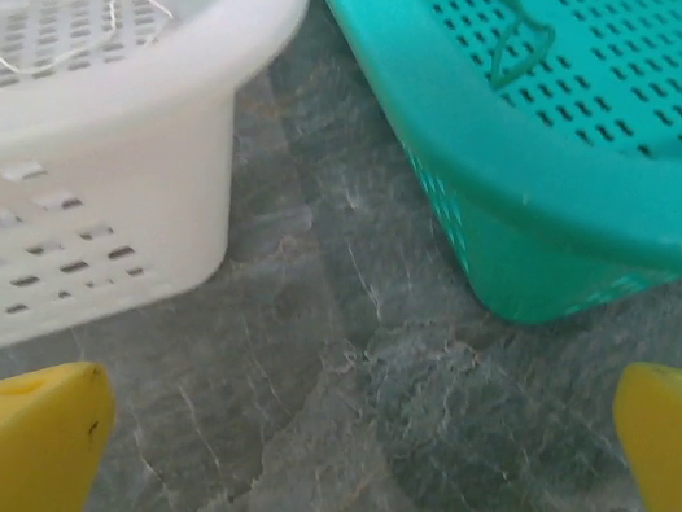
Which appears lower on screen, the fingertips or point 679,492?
point 679,492
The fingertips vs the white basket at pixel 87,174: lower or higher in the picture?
lower
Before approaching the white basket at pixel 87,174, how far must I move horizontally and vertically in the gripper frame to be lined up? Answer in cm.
4.7 centimeters to the left, then 3.9 centimeters up
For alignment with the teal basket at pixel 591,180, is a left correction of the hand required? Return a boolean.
false
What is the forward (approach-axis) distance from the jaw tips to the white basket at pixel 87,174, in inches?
0.4 inches
